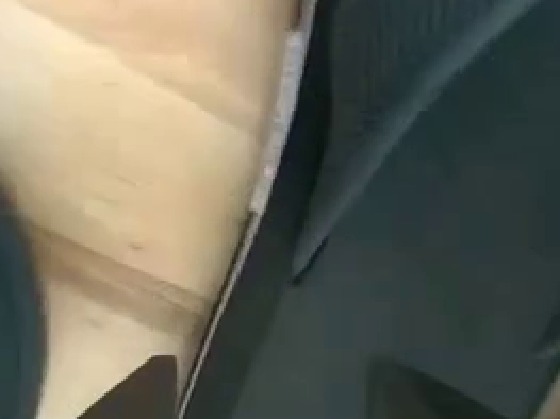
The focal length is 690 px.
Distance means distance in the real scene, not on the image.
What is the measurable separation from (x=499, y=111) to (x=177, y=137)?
0.079 m

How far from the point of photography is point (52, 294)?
0.171 meters

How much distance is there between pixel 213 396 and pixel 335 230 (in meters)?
0.053

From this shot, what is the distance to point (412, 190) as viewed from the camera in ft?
0.571

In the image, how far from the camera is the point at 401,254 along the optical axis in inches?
6.96

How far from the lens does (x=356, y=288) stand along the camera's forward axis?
0.577 ft

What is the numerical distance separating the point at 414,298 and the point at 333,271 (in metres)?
0.024

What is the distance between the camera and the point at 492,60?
0.567ft

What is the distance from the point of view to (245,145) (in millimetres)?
178

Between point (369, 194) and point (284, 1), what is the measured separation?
52 millimetres

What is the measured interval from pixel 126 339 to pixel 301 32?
8.9cm

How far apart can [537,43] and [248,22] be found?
2.77 inches

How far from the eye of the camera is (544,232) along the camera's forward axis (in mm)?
185

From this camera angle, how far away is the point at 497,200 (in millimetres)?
180

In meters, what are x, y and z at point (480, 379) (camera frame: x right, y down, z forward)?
(0.054, 0.047, 0.190)

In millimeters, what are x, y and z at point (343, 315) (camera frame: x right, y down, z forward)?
(16, 27, 176)

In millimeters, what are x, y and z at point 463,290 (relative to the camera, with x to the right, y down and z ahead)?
(47, 21, 183)

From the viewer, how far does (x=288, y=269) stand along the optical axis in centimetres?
17.1
